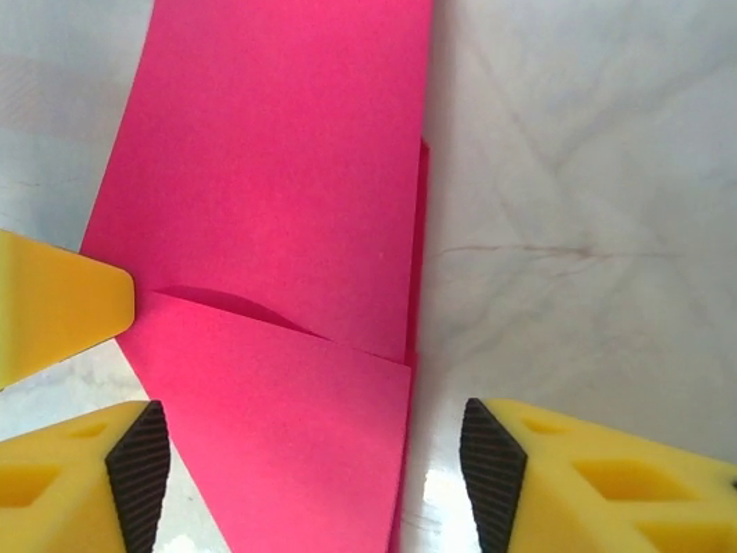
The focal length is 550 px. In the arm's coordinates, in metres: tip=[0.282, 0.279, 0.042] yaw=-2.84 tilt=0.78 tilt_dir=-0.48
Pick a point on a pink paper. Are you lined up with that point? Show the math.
Pink paper: at (286, 420)
Spot straight below the gripper: (394, 391)
Offset right in the picture ≈ -0.028 m
Offset up in the picture ≈ -0.010 m
Picture right, in the arm's axes = (cos(yaw), sin(yaw)) = (cos(-2.84), sin(-2.84)) = (-0.955, -0.297)
Picture up, in the arm's axes = (-sin(yaw), cos(yaw)) = (0.297, -0.955)
Move = offset right × picture right + offset up × picture up = -0.028 × (-0.955, -0.297) + (-0.010) × (0.297, -0.955) = (0.024, 0.018) m
New position = tip + move = (0.282, 0.279) + (0.024, 0.018) = (0.306, 0.297) m
Length of the move = √(0.024² + 0.018²) = 0.030 m
Lined up (within 0.02 m)? 0.030 ≥ 0.02, so no
